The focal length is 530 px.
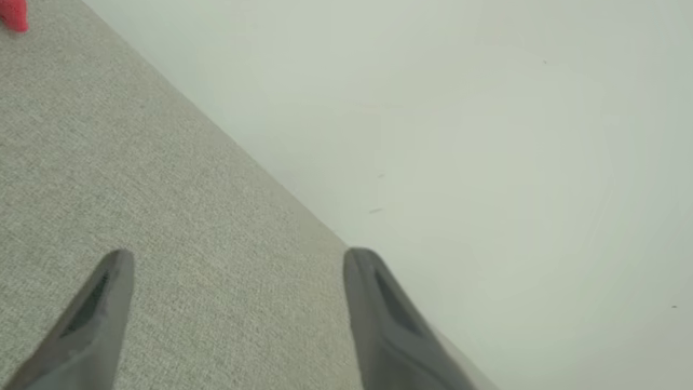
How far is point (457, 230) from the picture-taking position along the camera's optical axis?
2.292 feet

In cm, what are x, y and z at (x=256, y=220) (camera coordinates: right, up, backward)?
(-6.4, -1.8, -36.6)

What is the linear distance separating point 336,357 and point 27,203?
0.686ft

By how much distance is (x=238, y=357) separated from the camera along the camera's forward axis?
0.25 metres

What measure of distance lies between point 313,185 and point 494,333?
350 millimetres

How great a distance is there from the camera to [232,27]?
0.56m

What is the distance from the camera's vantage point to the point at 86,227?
0.724ft

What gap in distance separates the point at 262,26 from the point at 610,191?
1.499 ft

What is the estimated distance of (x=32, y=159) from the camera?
0.720ft

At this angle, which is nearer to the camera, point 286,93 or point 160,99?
point 160,99

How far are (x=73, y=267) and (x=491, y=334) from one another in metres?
0.68

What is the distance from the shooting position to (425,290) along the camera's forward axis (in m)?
0.73

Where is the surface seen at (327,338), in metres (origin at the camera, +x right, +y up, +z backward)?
(-0.012, -0.093, -0.336)

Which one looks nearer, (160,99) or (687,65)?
(160,99)

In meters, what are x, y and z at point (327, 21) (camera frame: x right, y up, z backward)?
(-0.022, 0.181, -0.571)

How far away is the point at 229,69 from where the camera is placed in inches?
22.75

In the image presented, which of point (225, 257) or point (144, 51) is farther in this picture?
point (144, 51)

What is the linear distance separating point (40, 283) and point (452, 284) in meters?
0.61

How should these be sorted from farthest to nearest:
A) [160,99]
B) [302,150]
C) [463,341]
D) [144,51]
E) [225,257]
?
[463,341] → [302,150] → [144,51] → [160,99] → [225,257]

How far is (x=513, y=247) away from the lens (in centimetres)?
71.9

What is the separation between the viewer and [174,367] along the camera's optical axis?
0.692ft

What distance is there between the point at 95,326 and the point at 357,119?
0.56 meters

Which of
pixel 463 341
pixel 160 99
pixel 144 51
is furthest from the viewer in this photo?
pixel 463 341
